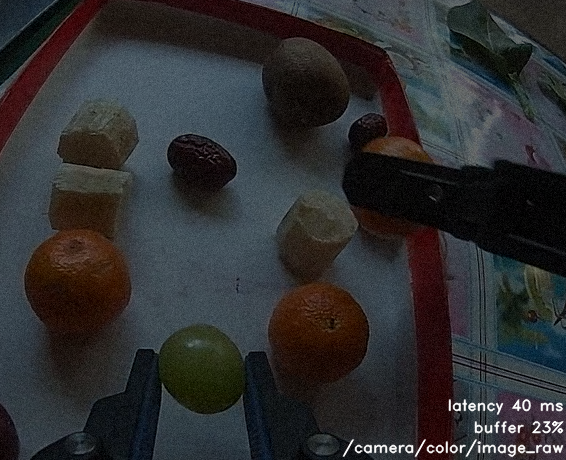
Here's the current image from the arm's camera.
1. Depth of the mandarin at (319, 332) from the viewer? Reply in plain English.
0.139 m from the camera.
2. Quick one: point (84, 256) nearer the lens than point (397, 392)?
yes
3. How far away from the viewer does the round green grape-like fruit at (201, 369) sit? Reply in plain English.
Approximately 0.107 m.
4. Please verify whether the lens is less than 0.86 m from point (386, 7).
yes
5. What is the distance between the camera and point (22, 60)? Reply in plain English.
Roughly 0.213 m.
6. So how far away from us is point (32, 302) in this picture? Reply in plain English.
Somewhere near 0.118 m.
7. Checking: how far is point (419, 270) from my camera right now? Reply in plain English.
Looks like 0.192 m.
